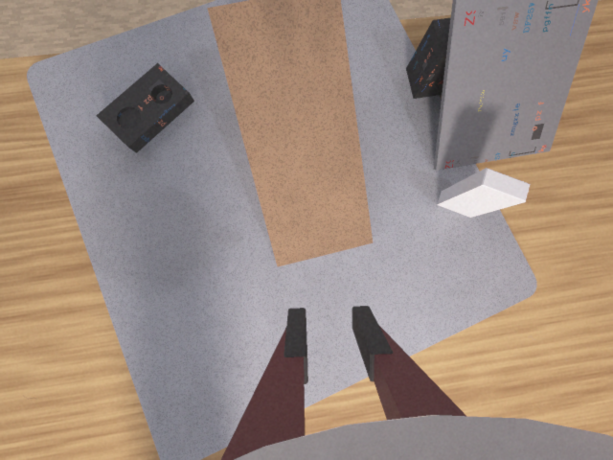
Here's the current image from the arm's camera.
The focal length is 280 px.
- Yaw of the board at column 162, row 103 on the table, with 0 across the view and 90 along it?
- 46 deg.
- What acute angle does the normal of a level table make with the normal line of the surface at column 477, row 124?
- 37 deg.
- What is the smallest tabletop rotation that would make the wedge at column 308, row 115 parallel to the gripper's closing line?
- 78 deg.
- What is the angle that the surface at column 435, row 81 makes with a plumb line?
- 0 deg.
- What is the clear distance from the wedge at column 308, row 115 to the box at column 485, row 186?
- 0.074 m.
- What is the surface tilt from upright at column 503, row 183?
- 90 deg.
